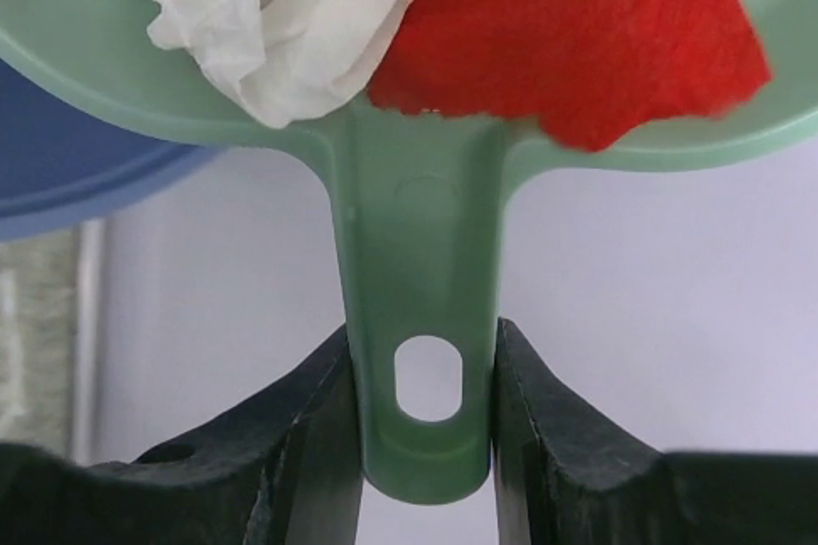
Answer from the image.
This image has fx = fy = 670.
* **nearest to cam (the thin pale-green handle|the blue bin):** the thin pale-green handle
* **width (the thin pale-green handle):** 2.5 centimeters
